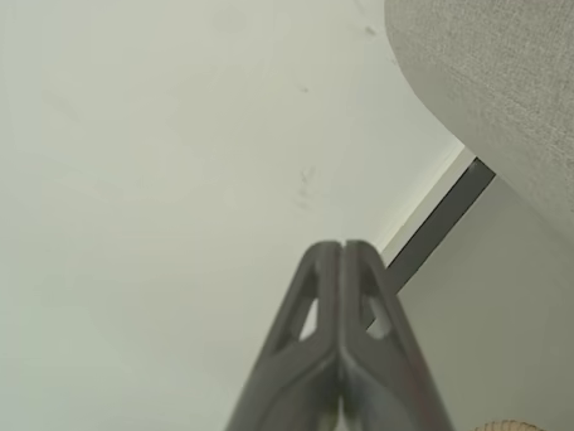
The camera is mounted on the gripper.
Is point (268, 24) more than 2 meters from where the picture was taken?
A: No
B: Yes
A

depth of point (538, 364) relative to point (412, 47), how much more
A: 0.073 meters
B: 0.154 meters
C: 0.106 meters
B

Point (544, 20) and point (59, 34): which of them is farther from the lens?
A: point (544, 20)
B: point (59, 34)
B

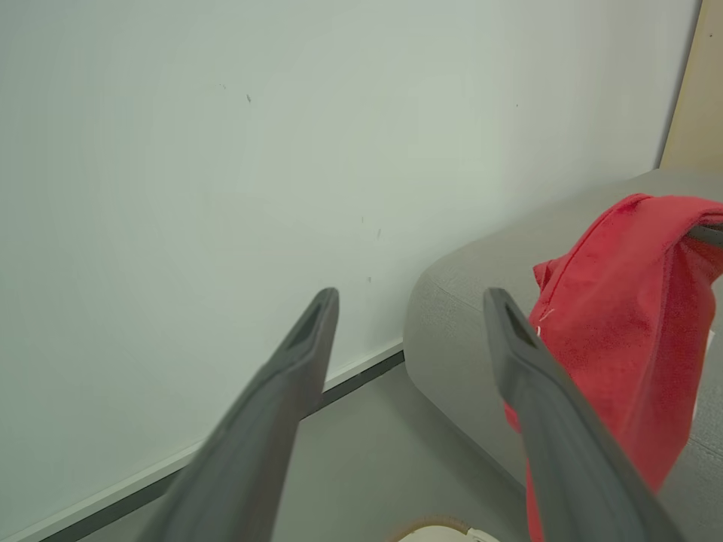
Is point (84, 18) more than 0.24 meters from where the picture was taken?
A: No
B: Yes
B

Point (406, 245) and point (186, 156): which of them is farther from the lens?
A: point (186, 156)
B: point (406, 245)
B

